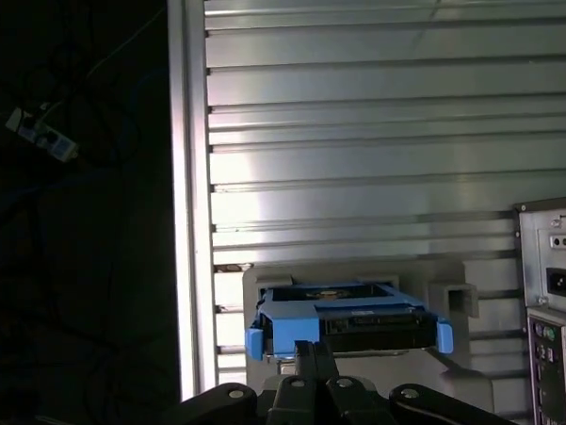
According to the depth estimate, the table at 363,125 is 0.376m from the camera.
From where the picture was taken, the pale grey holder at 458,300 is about 0.338m away.
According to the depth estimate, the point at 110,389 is 1.177m from the camera.
